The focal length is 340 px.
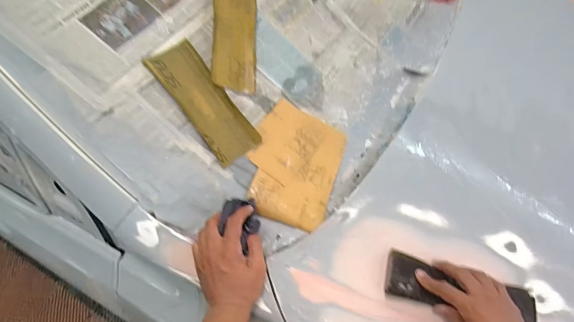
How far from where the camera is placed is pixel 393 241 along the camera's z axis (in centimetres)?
55.8

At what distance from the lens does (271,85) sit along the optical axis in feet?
2.14

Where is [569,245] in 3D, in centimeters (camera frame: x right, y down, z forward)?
(49.5, 14.8, 57.6)

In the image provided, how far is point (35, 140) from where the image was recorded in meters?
0.52

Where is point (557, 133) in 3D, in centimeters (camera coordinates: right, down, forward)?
(55.3, -5.6, 67.5)

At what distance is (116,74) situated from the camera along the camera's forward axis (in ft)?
1.84

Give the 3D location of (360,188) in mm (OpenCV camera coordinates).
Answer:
(134, 50, 609)

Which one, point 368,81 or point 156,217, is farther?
point 368,81

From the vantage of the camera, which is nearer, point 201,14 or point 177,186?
point 177,186

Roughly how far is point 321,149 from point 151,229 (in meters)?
0.33

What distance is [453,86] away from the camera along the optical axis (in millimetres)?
738

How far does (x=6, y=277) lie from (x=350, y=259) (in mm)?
1665

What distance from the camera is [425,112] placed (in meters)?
0.69

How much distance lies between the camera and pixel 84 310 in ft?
4.61

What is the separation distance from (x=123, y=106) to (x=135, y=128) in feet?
0.14

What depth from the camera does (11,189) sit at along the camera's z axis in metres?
0.66

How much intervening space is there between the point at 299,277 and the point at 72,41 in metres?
0.53

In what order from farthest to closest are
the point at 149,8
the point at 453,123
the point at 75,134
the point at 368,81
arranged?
1. the point at 368,81
2. the point at 453,123
3. the point at 149,8
4. the point at 75,134

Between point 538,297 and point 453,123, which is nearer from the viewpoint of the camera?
point 538,297

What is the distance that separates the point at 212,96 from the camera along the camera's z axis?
60.8cm

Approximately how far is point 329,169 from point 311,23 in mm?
322

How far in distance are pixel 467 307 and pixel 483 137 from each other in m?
0.37

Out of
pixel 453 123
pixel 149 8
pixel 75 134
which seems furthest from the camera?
pixel 453 123
